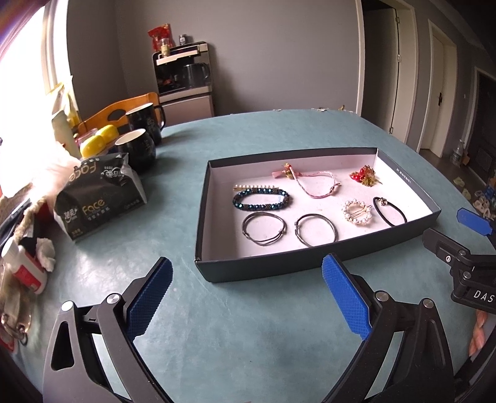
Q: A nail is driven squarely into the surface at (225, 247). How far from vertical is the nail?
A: 1 degree.
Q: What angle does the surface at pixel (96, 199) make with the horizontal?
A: 79 degrees.
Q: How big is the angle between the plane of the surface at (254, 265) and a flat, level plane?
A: 88 degrees.
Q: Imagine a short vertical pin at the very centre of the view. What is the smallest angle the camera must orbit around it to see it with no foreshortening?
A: 41 degrees.
